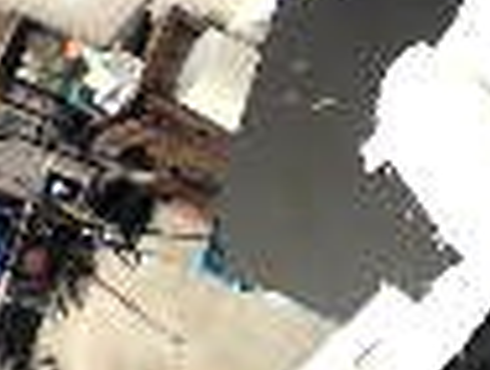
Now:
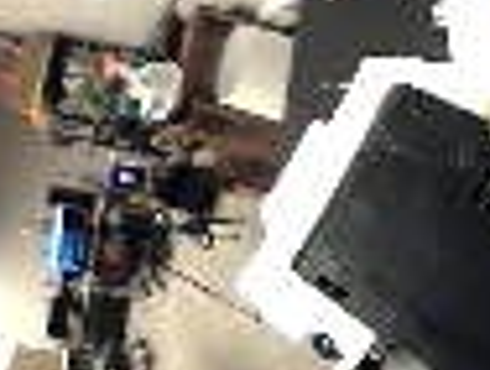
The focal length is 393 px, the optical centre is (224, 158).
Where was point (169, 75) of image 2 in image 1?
[131, 66]
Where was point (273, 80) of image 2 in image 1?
[234, 85]
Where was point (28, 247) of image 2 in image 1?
out of view
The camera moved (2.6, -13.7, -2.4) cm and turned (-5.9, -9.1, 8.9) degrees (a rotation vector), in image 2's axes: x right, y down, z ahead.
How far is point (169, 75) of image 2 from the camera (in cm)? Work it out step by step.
Match in image 1: (131, 66)
Lens distortion: small
Without the rotation = (131, 66) rotated by (5.9, 9.1, -8.9) degrees = (177, 36)
Shift in y = 36 - 75 = -39 px
Pixels from centre = 36 - 158 = -122 px
Depth = (focal length · move down - pixels from centre · move ahead) / shift = (393 · (-13.7) - (-122) · (-2.4)) / (-39) = (-5384.1 - 292.8) / (-39) = -5676.9 / (-39) = 145.6 cm
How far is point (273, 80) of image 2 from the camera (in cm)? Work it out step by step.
Match in image 1: (234, 85)
Lens distortion: small
Without the rotation = (234, 85) rotated by (5.9, 9.1, -8.9) degrees = (283, 35)
Shift in y = 35 - 80 = -45 px
Pixels from centre = 35 - 158 = -123 px
Depth = (focal length · move down - pixels from centre · move ahead) / shift = (393 · (-13.7) - (-123) · (-2.4)) / (-45) = (-5384.1 - 295.2) / (-45) = -5679.3 / (-45) = 126.2 cm
